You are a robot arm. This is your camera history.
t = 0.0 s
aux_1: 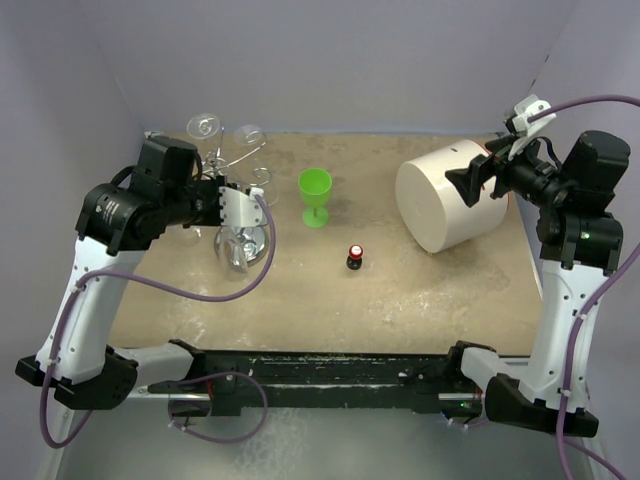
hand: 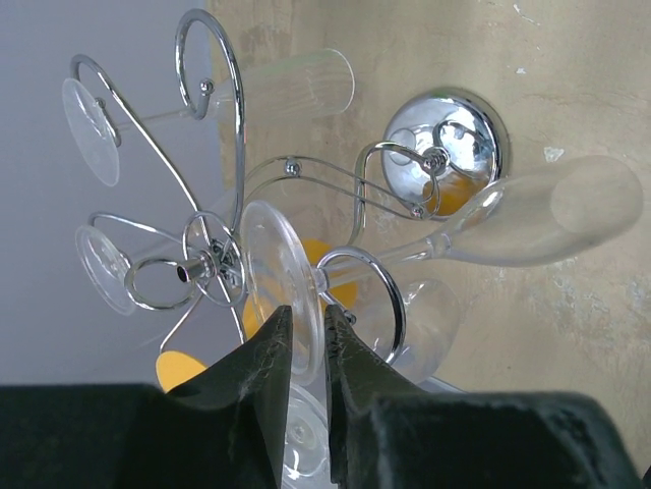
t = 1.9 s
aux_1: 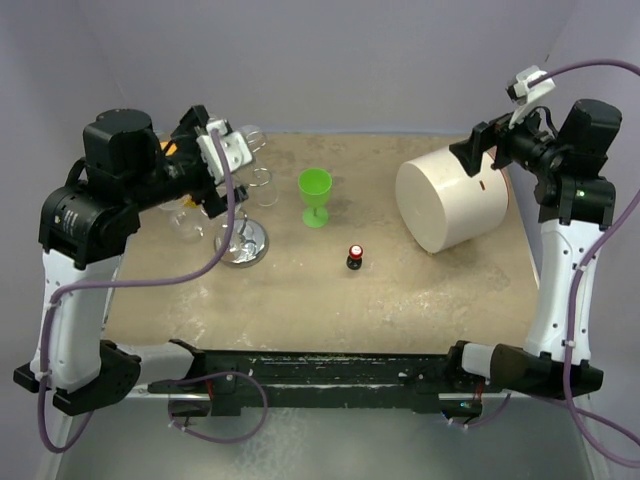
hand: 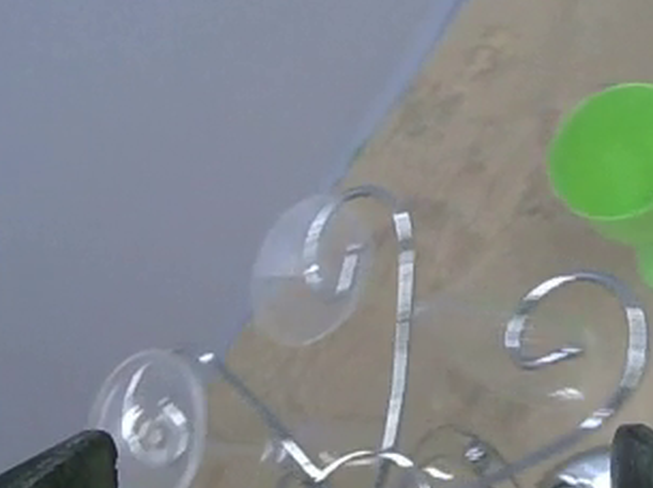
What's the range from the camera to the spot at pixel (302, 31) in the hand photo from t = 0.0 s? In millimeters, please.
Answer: Approximately 511 millimeters.
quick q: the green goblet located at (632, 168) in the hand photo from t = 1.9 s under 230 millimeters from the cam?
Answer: No
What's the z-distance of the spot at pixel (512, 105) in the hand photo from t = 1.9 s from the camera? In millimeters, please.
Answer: Close to 715 millimeters.
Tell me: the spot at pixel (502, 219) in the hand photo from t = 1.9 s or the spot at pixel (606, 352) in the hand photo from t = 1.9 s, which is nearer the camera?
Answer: the spot at pixel (606, 352) in the hand photo from t = 1.9 s
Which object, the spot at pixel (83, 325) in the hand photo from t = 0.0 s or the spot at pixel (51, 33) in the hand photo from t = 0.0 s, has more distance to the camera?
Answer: The spot at pixel (83, 325) in the hand photo from t = 0.0 s, I'd say.
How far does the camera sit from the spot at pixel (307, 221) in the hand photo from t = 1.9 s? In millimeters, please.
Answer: It's roughly 336 millimeters from the lens.
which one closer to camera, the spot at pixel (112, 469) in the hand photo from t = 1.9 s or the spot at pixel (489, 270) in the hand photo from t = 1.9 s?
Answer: Looks like the spot at pixel (112, 469) in the hand photo from t = 1.9 s.
